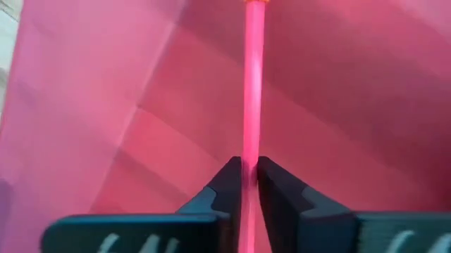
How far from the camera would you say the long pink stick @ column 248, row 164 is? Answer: Roughly 10.3cm from the viewpoint.
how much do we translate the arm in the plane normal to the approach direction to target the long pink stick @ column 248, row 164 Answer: Move the gripper 0.2cm to the left and 0.4cm up.
